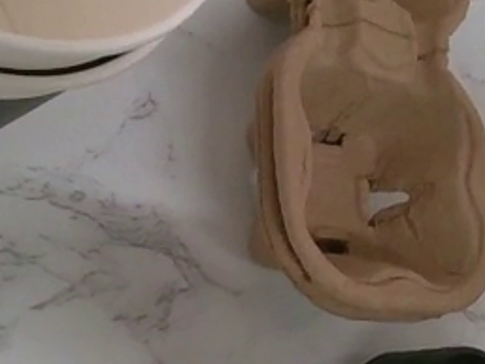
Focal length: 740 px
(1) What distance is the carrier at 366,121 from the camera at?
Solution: From the look of it, the carrier at 366,121 is 0.305 meters from the camera.
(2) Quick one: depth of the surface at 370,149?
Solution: The surface at 370,149 lies at roughly 0.316 meters from the camera.
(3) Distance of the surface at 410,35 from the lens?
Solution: Along the camera's viewing axis, the surface at 410,35 is 0.288 meters out.
